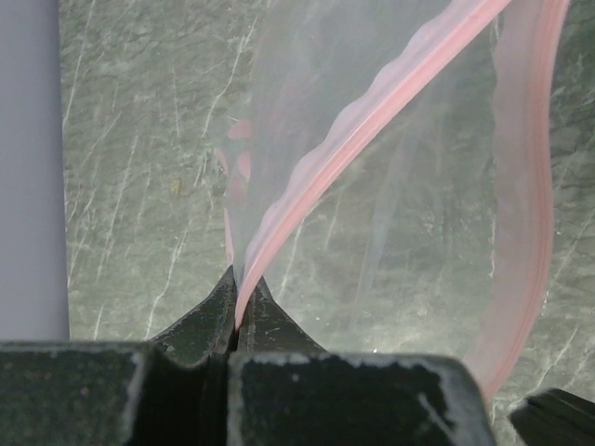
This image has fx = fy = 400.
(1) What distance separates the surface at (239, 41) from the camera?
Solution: 41.0 cm
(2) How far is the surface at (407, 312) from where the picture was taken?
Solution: 36.3 cm
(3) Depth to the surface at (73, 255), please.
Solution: 51.0 cm
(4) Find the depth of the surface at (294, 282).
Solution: 40.0 cm
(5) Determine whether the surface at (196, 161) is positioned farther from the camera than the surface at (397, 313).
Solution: yes
